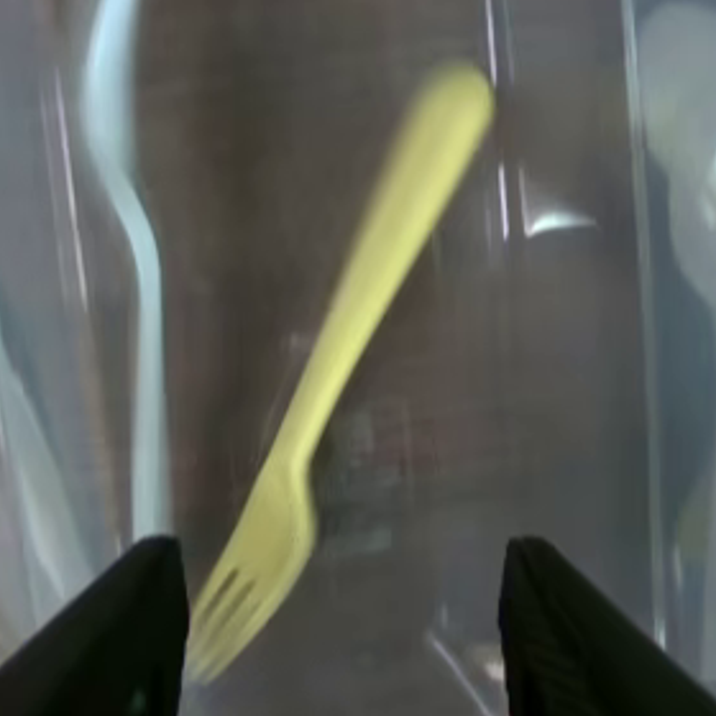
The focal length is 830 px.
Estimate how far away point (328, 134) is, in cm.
21.9
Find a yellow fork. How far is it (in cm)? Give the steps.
Position in the image: (267, 551)
Opposite edges: (210, 678), (472, 66)
Size in the image = √((472 − 210)² + (678 − 66)²) = 666 px
Physical size ≈ 18.2 cm
Distance from the camera = focal length × physical size ÷ size in the image = 830 × 18.2 ÷ 666 = 22.7 cm
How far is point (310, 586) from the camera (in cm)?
23.0
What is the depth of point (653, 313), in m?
0.233
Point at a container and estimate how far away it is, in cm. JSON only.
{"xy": [154, 3], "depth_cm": 21.0}
